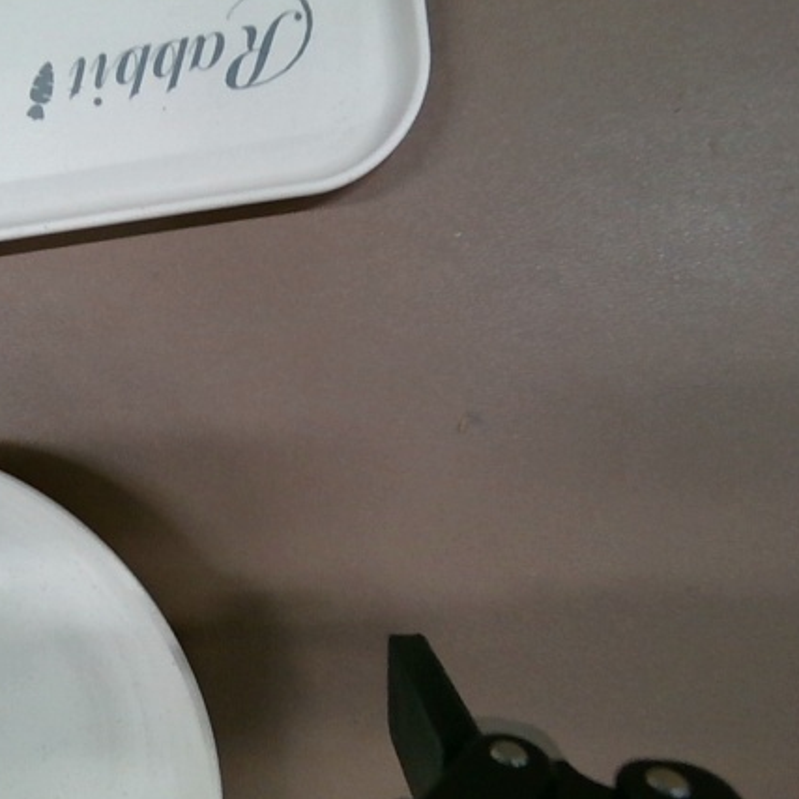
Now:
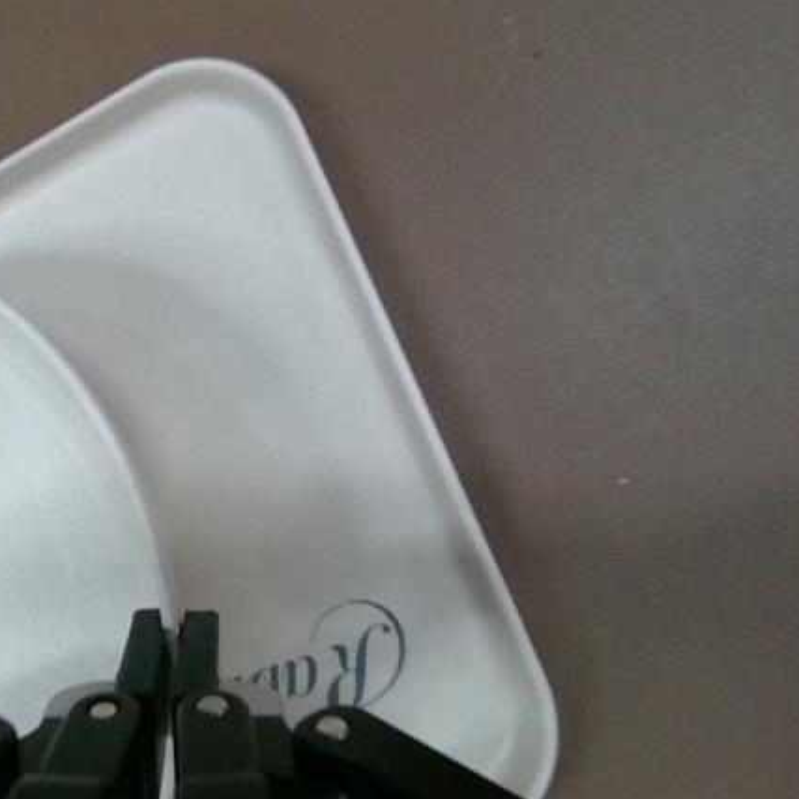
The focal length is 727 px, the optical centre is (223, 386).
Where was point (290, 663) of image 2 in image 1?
[201, 37]
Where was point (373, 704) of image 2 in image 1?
[266, 83]
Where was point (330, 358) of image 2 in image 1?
out of view
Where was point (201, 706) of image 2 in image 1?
on the gripper
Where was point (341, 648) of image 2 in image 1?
[252, 29]
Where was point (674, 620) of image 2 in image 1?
[545, 48]
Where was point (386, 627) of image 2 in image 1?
[298, 15]
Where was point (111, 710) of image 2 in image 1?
on the gripper
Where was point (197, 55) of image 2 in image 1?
out of view
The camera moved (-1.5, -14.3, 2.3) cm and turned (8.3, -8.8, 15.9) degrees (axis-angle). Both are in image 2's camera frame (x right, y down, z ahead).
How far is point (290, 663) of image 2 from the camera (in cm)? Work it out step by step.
Same point in image 1: (201, 37)
Lens distortion: small
Corrected for the turn = (201, 37) rotated by (-8.3, 8.8, -15.9) degrees = (234, 162)
Disparity in y = 162 − 663 = -501 px
Pixels from centre = 162 − 386 = -224 px
Depth = (focal length × move down − pixels from centre × move ahead) / disparity = (727 × (-14.3) − (-224) × 2.3) / (-501) = (-10396.1 − (-515.2)) / (-501) = -9880.9 / (-501) = 19.7 cm
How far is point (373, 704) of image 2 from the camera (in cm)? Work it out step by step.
Same point in image 1: (266, 83)
Lens distortion: small
Corrected for the turn = (266, 83) rotated by (-8.3, 8.8, -15.9) degrees = (306, 181)
Disparity in y = 181 − 704 = -523 px
Pixels from centre = 181 − 386 = -205 px
Depth = (focal length × move down − pixels from centre × move ahead) / disparity = (727 × (-14.3) − (-205) × 2.3) / (-523) = (-10396.1 − (-471.5)) / (-523) = -9924.6 / (-523) = 19.0 cm
